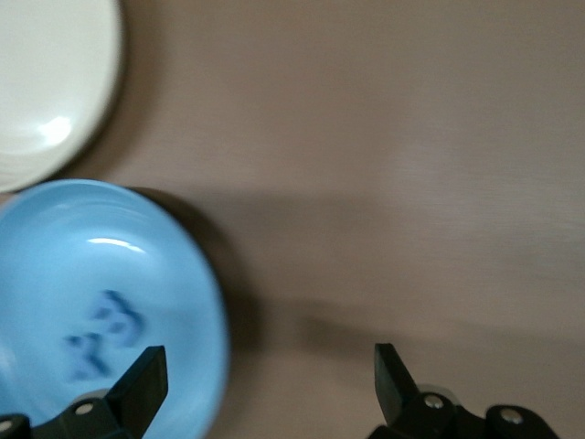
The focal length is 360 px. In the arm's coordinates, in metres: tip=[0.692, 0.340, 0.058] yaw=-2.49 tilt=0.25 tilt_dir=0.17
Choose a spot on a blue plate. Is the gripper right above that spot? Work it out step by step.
Blue plate: pixel (183, 274)
Going straight down, the gripper lands at: (297, 315)
Gap right in the picture: about -0.073 m
Gap up in the picture: about 0.025 m
Picture right, in the arm's axes = (cos(yaw), sin(yaw)) = (cos(-2.49), sin(-2.49)) = (-0.795, -0.606)
Picture up, in the arm's axes = (-sin(yaw), cos(yaw)) = (0.606, -0.795)
Move = gap right * picture right + gap up * picture up = -0.073 * (-0.795, -0.606) + 0.025 * (0.606, -0.795) = (0.073, 0.024) m
New position = tip + move = (0.692, 0.340) + (0.073, 0.024) = (0.765, 0.364) m
Distance to move = sqrt(0.073^2 + 0.024^2) = 0.077 m
Lined up (within 0.02 m)? 0.077 >= 0.02, so no
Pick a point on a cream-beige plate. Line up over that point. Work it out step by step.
Cream-beige plate: pixel (37, 136)
Going straight down, the gripper lands at: (297, 315)
Gap right in the picture: about -0.194 m
Gap up in the picture: about 0.125 m
Picture right, in the arm's axes = (cos(yaw), sin(yaw)) = (cos(-2.49), sin(-2.49)) = (-0.795, -0.606)
Picture up, in the arm's axes = (-sin(yaw), cos(yaw)) = (0.606, -0.795)
Move = gap right * picture right + gap up * picture up = -0.194 * (-0.795, -0.606) + 0.125 * (0.606, -0.795) = (0.230, 0.018) m
New position = tip + move = (0.692, 0.340) + (0.230, 0.018) = (0.922, 0.358) m
Distance to move = sqrt(0.230^2 + 0.018^2) = 0.231 m
Lined up to begin with (within 0.02 m)? 0.231 >= 0.02, so no
